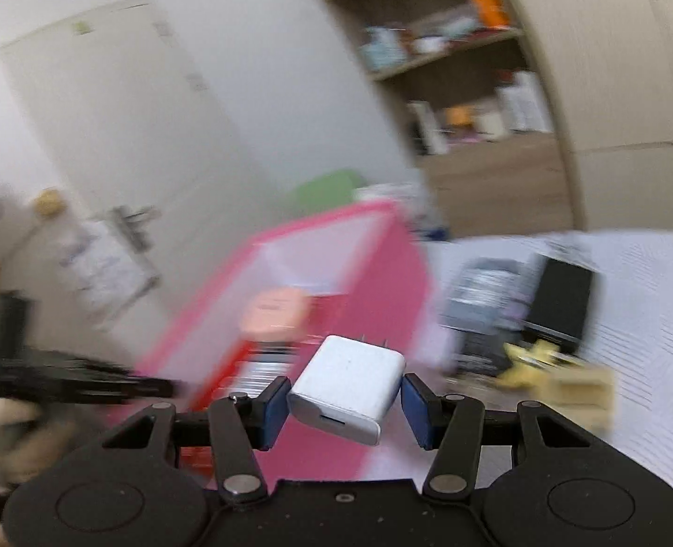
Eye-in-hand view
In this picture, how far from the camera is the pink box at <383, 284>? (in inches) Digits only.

11

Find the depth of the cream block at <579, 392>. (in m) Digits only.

0.17

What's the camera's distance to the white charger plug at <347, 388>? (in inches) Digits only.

5

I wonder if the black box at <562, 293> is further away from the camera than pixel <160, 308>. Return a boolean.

False

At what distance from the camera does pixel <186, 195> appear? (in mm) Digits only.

1336

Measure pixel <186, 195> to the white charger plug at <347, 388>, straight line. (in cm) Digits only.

142

